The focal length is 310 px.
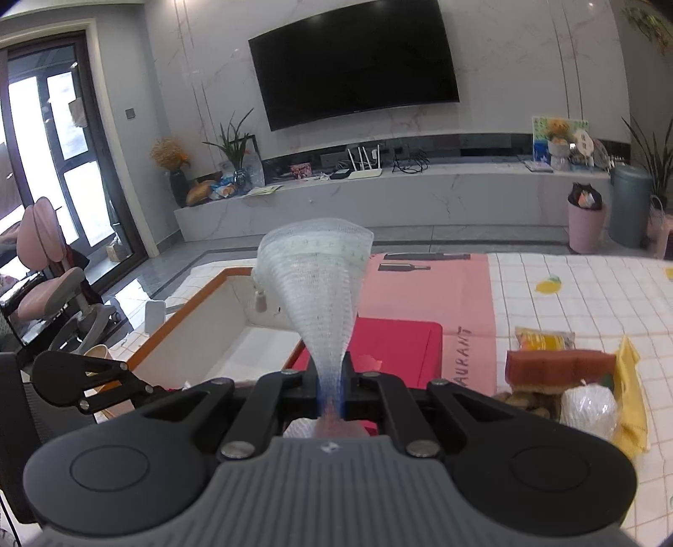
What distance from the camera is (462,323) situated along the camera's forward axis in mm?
416

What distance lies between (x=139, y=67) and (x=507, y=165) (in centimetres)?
288.6

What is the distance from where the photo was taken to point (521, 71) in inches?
46.98

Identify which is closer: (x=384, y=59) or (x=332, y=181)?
(x=384, y=59)

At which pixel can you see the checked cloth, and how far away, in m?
(589, 294), 0.388 m

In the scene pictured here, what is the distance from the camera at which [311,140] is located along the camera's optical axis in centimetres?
187.9

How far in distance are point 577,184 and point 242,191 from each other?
1992mm

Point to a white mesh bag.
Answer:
(316, 277)

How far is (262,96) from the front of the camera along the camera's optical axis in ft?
5.632

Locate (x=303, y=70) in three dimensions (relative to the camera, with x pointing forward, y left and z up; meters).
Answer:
(1.543, 0.166, 1.241)

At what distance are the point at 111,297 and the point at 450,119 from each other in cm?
247.2

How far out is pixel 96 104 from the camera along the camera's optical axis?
5.523 ft

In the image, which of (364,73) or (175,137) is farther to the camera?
(175,137)

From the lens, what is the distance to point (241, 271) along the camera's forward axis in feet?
1.543

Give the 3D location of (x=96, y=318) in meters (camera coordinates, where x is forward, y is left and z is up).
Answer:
(1.319, 1.245, -0.187)

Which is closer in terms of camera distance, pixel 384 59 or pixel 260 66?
pixel 384 59

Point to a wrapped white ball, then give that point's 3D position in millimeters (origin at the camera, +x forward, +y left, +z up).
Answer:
[589, 404], at (178, -210, -99)

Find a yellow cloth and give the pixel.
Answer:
(629, 399)

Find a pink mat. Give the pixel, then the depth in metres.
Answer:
(442,286), 0.500 metres

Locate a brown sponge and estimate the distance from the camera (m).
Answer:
(559, 366), 0.218 m

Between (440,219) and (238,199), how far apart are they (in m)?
1.296

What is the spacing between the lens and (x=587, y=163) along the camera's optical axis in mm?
1209

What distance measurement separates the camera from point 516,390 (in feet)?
0.792
